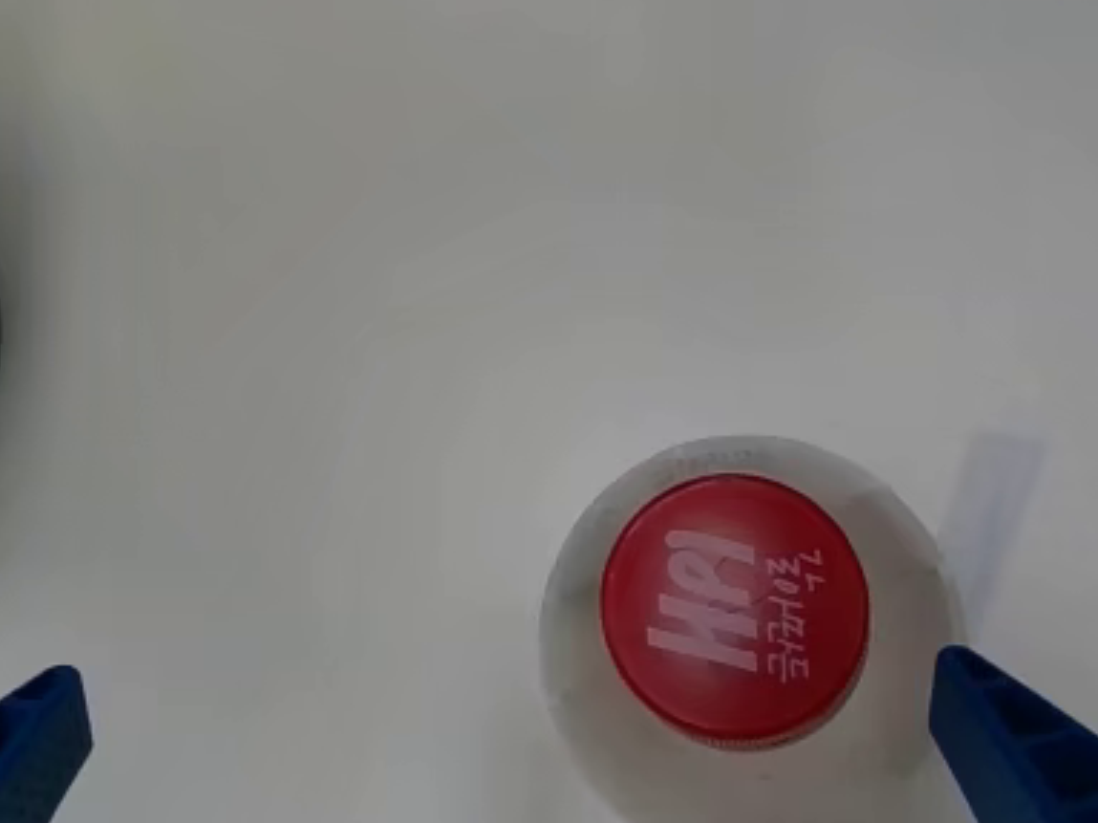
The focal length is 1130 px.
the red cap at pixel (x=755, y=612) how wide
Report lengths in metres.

0.029

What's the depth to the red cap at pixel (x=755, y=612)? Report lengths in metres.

0.125

